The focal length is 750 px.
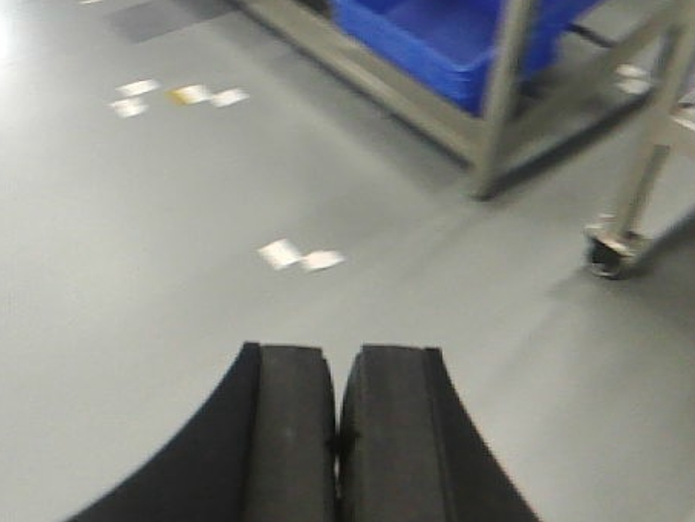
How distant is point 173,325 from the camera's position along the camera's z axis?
4.381 ft

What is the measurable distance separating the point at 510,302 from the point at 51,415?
2.709ft

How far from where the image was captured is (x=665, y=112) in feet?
4.084

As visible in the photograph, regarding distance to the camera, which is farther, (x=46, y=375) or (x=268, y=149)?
(x=268, y=149)

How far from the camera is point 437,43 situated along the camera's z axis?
5.741 feet

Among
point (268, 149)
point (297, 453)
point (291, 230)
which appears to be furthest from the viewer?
point (268, 149)

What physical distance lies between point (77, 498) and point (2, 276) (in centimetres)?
48.1

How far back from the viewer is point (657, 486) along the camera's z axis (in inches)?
47.28

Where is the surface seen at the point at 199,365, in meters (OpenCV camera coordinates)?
(-0.251, 0.176, 1.283)

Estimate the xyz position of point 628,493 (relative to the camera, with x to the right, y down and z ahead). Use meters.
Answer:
(0.425, 0.352, 1.190)

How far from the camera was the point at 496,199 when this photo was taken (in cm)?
163.0

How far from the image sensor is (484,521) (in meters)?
0.088

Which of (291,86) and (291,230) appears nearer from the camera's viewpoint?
(291,230)

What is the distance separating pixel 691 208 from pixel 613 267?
0.311 meters

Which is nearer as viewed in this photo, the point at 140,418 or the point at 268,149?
the point at 140,418

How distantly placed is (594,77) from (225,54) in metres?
0.905

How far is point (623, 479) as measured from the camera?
3.949 feet

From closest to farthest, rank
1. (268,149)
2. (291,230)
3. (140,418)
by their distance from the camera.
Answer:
(140,418) → (291,230) → (268,149)

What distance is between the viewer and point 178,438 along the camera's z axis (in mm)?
100

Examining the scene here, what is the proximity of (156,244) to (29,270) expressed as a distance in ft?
0.773

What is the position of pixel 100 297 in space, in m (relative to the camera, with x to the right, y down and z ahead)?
(-0.449, 0.067, 1.366)

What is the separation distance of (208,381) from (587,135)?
3.565 ft

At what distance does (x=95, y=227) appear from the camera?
4.866 feet
